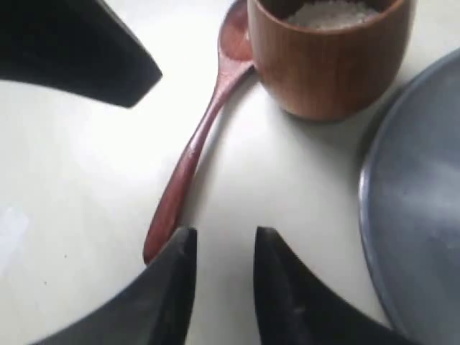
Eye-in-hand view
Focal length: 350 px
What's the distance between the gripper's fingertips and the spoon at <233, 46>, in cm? 14.8 centimetres
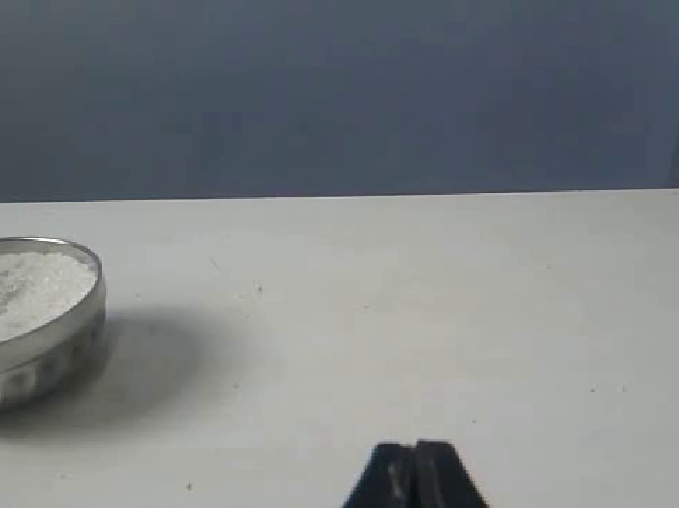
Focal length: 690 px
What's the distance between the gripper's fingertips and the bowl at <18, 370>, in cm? 32.5 centimetres
